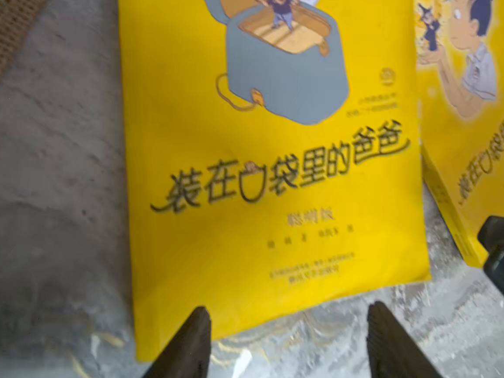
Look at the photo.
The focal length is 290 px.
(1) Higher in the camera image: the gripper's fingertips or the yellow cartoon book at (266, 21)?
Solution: the yellow cartoon book at (266, 21)
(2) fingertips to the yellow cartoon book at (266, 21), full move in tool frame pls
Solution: left 1.0 cm / up 7.6 cm / forward 8.0 cm
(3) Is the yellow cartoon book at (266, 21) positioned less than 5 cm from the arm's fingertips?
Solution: no
